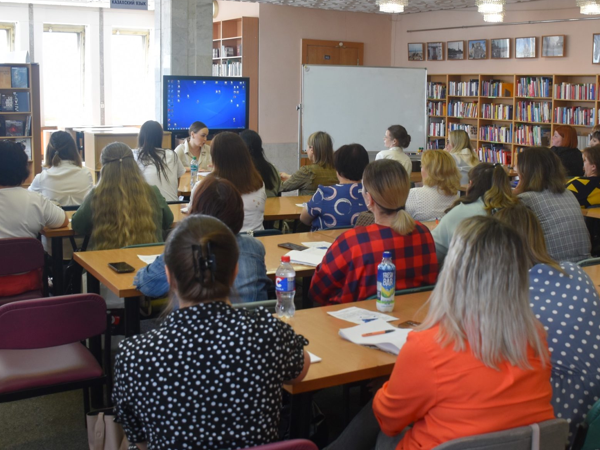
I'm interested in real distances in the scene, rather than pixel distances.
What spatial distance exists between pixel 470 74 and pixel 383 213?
9385 mm

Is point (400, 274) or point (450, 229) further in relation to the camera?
point (450, 229)

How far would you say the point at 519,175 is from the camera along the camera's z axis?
4.25 metres

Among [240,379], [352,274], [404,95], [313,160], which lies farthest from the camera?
[404,95]

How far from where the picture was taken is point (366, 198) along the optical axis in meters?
3.23

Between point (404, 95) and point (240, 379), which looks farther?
point (404, 95)

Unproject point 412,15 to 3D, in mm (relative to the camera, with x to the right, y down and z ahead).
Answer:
(1981, -3703, 13051)

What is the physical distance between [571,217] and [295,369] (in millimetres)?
2723

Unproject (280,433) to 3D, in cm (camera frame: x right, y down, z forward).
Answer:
(-6, 72, 258)

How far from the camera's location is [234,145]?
4217mm

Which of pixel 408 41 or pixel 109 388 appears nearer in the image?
pixel 109 388

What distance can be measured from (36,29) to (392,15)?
7.77 meters

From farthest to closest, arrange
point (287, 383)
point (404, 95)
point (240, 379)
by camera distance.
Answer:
point (404, 95)
point (287, 383)
point (240, 379)

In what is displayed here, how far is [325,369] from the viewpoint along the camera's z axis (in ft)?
7.57

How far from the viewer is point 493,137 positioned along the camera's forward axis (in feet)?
38.1

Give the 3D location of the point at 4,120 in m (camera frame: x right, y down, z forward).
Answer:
(-4.21, -1.50, 10.94)

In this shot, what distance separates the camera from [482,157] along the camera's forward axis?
11804mm

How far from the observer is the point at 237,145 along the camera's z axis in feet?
13.9

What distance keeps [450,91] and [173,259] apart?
36.2 feet

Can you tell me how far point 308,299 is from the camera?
3.55 meters

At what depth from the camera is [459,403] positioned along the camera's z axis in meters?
1.79

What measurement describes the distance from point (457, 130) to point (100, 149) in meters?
4.11

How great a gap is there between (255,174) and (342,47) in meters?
9.13
